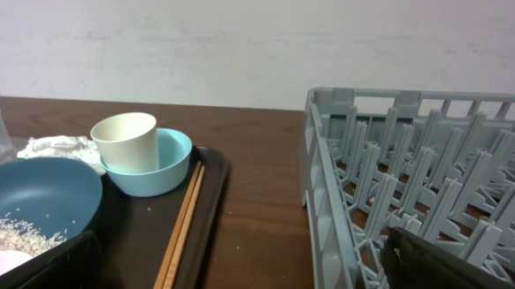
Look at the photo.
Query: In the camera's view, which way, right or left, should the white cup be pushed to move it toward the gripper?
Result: Right
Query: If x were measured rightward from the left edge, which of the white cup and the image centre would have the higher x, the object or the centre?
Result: The centre
